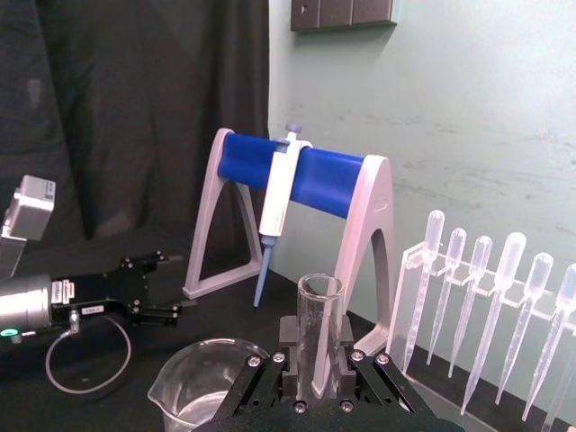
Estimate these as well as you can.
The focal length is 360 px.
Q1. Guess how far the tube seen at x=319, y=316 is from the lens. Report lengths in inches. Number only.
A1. 5.4

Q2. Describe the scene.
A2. A gripper holds a clear glass cylinder above a dark work surface, with a glass beaker beside it. Behind are a pipette hanging on a stand and a rack of plastic droppers, while another robot gripper reaches in from the left. A dark curtain and a pale wall form the background.

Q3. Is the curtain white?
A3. No, the curtain is black.

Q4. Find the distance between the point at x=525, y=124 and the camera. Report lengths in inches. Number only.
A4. 23.8

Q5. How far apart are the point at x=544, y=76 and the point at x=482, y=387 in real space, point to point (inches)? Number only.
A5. 19.5

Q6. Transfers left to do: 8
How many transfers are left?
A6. There are 8 transfers left to do.

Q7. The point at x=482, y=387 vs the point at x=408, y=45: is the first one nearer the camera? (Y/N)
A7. Y

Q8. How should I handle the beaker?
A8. Grip it gently but securely and keep it upright, since it looks like glass and could break.

